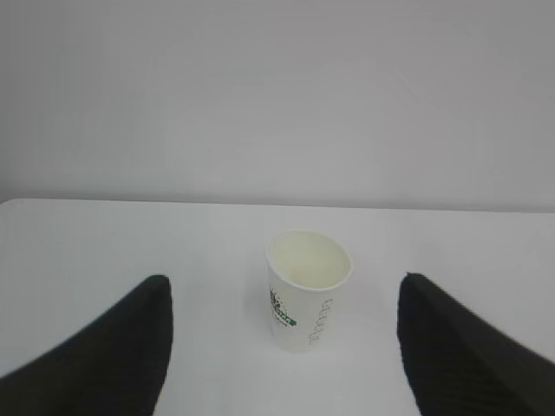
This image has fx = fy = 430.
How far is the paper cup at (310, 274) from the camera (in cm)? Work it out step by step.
Actual size ≈ 12.4 cm
Endpoints: (306, 230), (317, 344)
Apparent size = √((317 − 306)² + (344 − 230)²) = 115 px
Distance from the camera = focal length × actual size / apparent size = 430 × 12.4 / 115 = 46.4 cm
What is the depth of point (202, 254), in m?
0.590
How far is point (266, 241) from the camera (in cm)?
62.2
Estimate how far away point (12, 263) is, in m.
0.553
